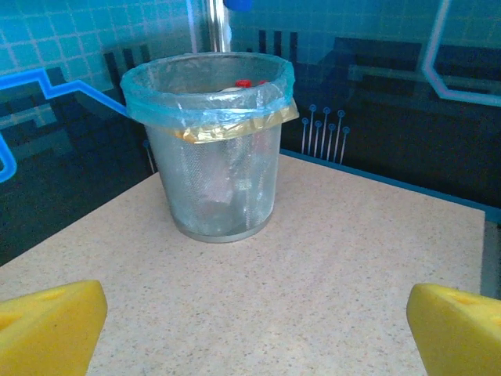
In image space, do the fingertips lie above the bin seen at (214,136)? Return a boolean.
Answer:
False
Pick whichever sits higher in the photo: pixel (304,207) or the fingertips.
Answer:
Pixel (304,207)
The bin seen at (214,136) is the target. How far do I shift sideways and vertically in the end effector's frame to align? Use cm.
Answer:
5.7 left, 5.6 down
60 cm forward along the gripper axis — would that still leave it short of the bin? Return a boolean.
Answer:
False
